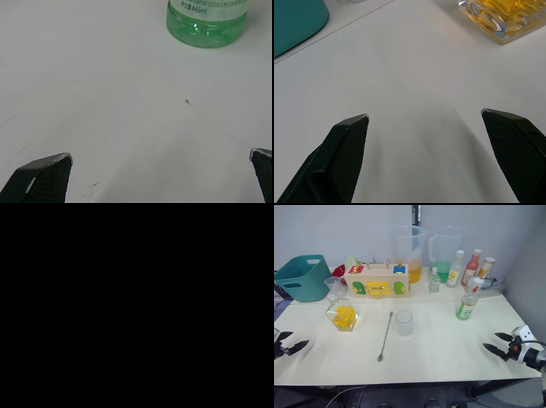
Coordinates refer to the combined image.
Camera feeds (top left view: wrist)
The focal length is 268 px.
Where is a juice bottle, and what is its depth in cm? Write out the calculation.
Position in the image: (209, 11)
Edges: (166, 14), (246, 14)
Apparent span = 246 − 166 = 80 px
Actual span ≈ 6.0 cm
Distance = focal length × actual span / apparent span = 268 × 6.0 / 80 = 20.1 cm
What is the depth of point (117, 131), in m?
0.155
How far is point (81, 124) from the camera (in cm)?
15.8
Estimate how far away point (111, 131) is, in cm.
15.5
